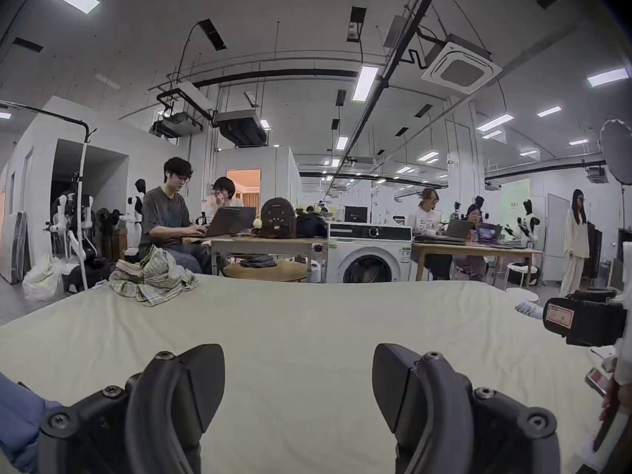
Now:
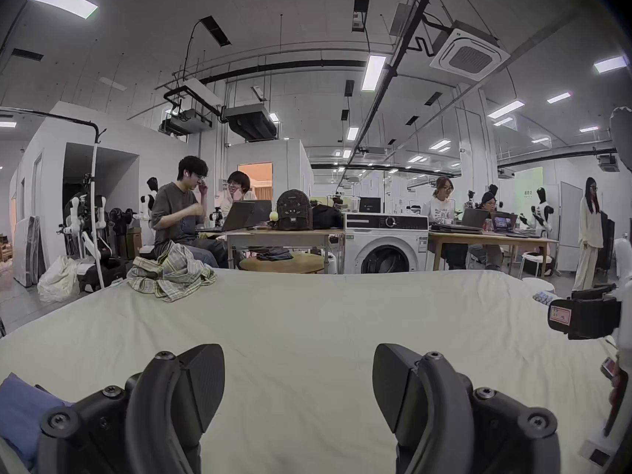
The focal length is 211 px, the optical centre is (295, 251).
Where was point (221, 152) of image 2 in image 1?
[210, 156]
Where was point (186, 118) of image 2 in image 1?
[177, 120]
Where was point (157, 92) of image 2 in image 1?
[150, 93]
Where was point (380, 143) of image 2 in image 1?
[369, 153]
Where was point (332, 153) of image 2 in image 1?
[321, 162]
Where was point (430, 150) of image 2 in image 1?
[419, 161]
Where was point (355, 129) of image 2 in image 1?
[345, 139]
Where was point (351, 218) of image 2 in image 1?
[334, 227]
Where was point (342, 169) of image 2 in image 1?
[330, 178]
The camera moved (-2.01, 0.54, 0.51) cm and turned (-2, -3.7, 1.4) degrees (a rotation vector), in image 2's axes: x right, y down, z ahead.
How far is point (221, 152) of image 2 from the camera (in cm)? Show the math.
Same point in image 1: (210, 156)
Lens distortion: too large to triangulate
Estimated depth ~ 566.0 cm
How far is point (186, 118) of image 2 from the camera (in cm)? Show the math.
Same point in image 1: (177, 120)
Lens distortion: too large to triangulate
Estimated depth ~ 419.0 cm
